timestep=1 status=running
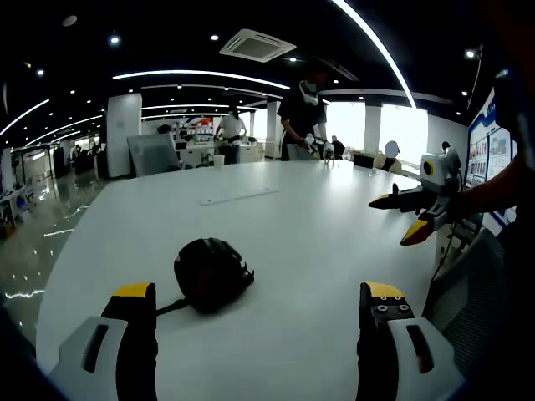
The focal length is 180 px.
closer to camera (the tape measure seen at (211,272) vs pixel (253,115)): The tape measure seen at (211,272).
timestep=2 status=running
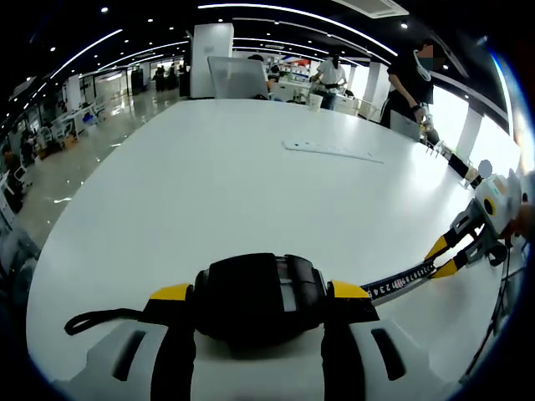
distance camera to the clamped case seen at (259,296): 0.074 metres.
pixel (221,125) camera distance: 0.483 metres.
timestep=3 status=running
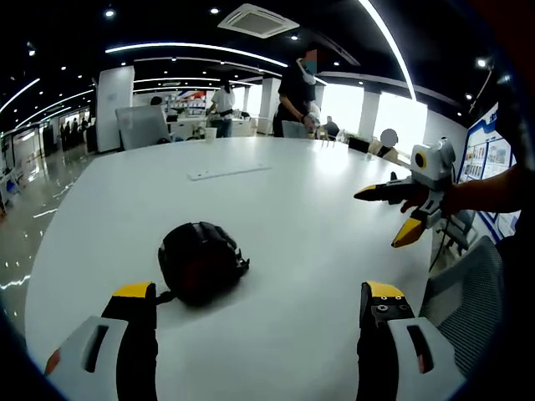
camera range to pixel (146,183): 0.432 metres.
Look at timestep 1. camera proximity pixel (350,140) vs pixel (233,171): Pixel (233,171).
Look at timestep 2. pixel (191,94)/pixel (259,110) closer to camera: Pixel (259,110).
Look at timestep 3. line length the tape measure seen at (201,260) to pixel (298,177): 0.497 metres.
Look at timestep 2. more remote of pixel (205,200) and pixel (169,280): Pixel (205,200).
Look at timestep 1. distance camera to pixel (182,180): 0.800 metres.
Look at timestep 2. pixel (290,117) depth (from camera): 0.623 metres.
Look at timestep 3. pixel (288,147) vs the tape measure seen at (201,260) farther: Pixel (288,147).
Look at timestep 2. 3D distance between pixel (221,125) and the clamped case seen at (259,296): 0.510 metres.
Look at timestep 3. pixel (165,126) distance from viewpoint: 1.049 metres.
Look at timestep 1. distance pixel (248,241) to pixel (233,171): 0.701 metres.
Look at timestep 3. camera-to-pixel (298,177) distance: 0.593 metres.
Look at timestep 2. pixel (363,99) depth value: 4.511 metres.
